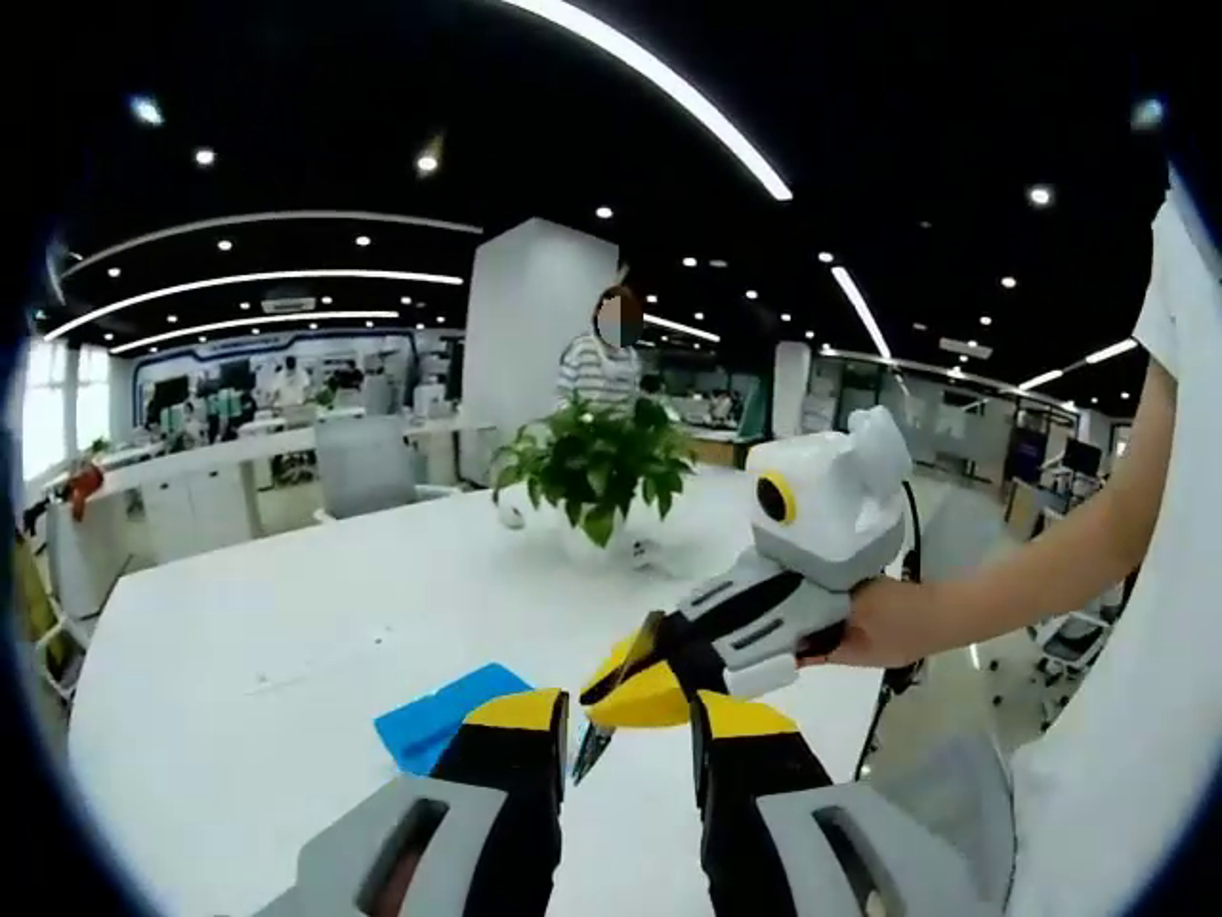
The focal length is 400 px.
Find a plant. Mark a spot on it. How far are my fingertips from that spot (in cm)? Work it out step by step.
Where the fingertips would meet: pixel (644, 683), depth ≈ 11.6 cm
Plant: pixel (587, 463), depth ≈ 67.1 cm
Forward = object depth − fingertip depth = 67.1 − 11.6 = 55.5 cm
Right of the fingertips ≈ -8.1 cm
Down from the fingertips ≈ -11.1 cm
Distance = √(forward² + right² + down²) = √(55.5² + (-8.1)² + (-11.1)²) = 57.2 cm
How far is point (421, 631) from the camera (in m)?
0.516
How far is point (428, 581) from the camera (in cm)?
65.5
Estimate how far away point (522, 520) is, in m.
0.956
